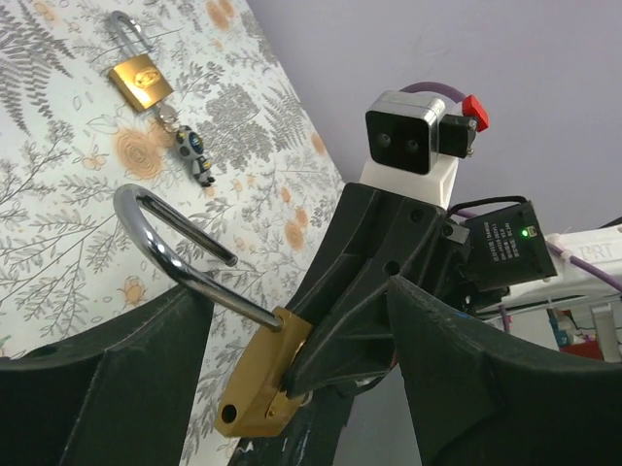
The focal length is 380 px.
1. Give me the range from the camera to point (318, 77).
~25.0 in
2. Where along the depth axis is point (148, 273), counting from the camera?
~11.5 in
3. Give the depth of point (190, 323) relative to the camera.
~4.8 in
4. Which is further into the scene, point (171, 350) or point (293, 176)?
point (293, 176)
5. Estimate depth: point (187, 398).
~4.7 in
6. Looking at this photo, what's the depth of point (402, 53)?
~23.0 in
